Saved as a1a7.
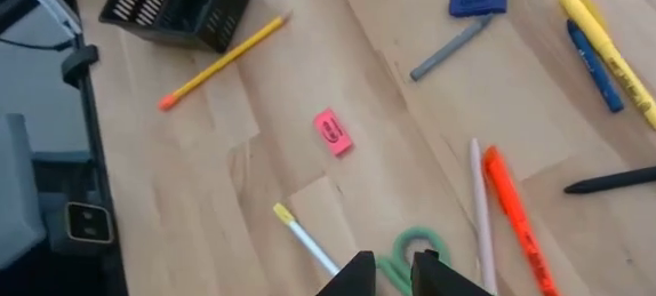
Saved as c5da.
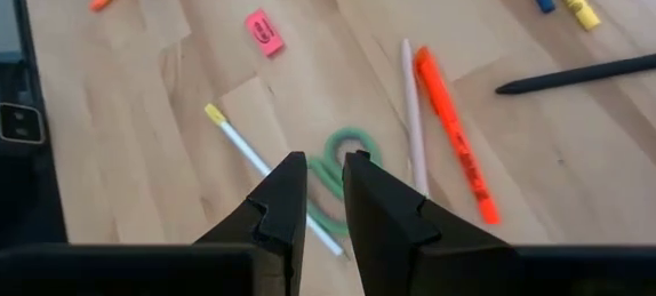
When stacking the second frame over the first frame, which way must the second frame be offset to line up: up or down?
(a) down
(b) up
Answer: (a) down
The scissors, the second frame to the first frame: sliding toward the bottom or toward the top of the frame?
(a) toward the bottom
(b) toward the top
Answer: (a) toward the bottom
